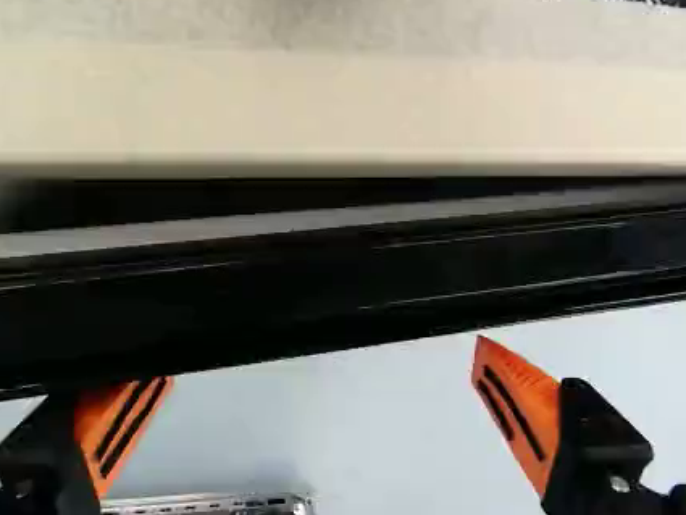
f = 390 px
farther item, the spot at [525, 399] vs the spot at [170, 430]: spot at [170, 430]
the spot at [370, 401] distance from viewpoint (m): 0.955
the spot at [192, 393] depth from viewpoint (m): 0.857
